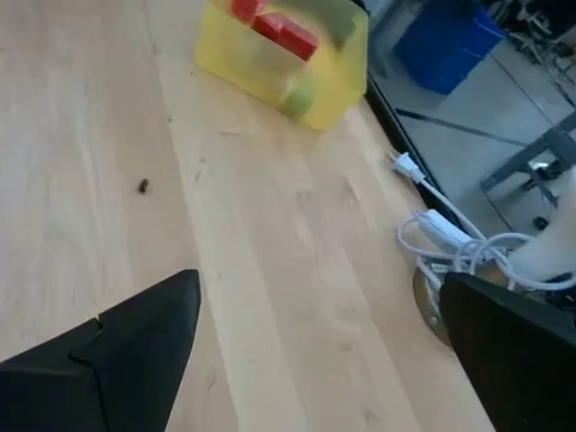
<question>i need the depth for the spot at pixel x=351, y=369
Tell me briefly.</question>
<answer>That's 28.7 centimetres.</answer>
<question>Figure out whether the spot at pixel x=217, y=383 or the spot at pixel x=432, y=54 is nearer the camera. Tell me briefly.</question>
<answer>The spot at pixel x=217, y=383 is closest.</answer>
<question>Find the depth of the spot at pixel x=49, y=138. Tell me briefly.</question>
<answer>27.2 centimetres, roughly.</answer>
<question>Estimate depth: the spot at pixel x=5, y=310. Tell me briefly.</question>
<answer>Somewhere near 20.1 centimetres.</answer>
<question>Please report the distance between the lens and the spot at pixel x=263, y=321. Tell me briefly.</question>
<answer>I'd estimate 27.4 centimetres.</answer>
